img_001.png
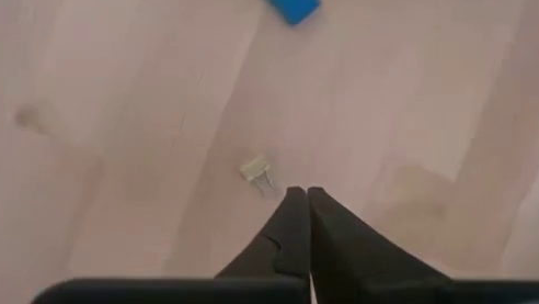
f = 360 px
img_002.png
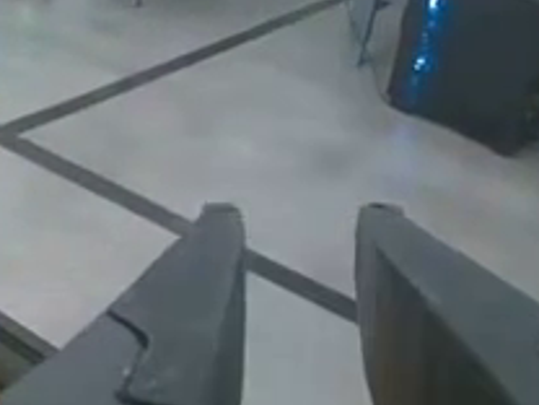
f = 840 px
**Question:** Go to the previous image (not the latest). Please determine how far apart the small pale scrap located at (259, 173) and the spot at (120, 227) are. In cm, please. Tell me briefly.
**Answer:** The distance is about 7.8 cm.

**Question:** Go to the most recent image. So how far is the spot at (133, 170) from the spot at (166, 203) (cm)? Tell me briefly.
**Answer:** Somewhere around 17.5 cm.

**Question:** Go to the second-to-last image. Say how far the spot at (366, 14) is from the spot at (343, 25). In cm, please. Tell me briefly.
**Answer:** About 1.5 cm apart.

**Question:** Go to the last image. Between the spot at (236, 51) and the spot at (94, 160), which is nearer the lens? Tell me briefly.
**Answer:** That would be the spot at (94, 160).

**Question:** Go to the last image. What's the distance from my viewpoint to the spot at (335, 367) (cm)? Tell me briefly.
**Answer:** Estimated at 169.5 cm.

